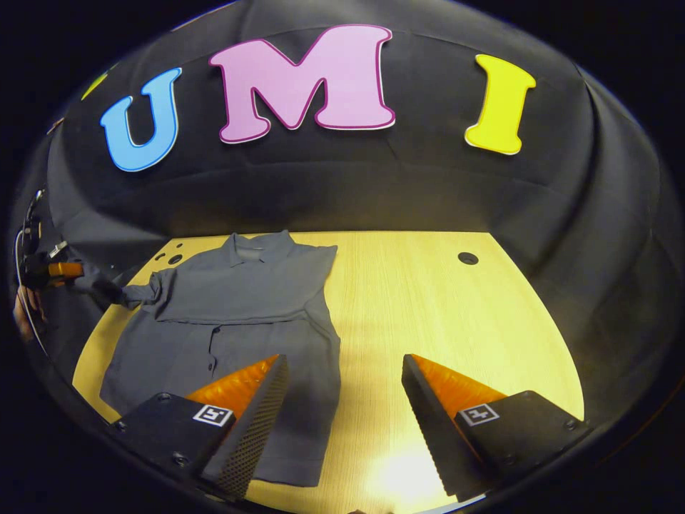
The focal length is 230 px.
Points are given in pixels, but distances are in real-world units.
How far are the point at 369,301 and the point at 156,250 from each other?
0.862m

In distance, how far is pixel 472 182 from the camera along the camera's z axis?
1.547ft

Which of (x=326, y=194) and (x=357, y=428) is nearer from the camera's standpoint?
(x=357, y=428)

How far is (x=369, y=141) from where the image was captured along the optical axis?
1.354 feet

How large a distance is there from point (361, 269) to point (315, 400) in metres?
0.325

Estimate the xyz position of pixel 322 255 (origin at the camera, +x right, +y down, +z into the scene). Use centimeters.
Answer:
(-4.7, -0.5, 52.7)

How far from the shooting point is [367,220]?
0.608m

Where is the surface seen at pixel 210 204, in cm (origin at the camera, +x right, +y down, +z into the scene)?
(-36.7, -16.8, 55.4)

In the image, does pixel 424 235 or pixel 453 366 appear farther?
pixel 424 235

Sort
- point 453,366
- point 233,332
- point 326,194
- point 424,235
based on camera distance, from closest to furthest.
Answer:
point 453,366 → point 233,332 → point 326,194 → point 424,235

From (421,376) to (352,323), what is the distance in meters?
0.282

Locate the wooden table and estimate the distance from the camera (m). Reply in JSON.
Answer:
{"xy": [443, 314], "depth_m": 0.379}

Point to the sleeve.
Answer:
(115, 290)

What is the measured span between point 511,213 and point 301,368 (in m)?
0.681

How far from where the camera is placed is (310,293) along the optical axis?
435 millimetres

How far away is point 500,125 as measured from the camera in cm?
33.4

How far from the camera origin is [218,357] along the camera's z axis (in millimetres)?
313

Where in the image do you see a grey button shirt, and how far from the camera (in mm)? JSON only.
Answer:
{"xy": [236, 314], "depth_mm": 395}

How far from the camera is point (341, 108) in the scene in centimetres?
35.3

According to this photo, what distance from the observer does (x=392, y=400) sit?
0.834ft
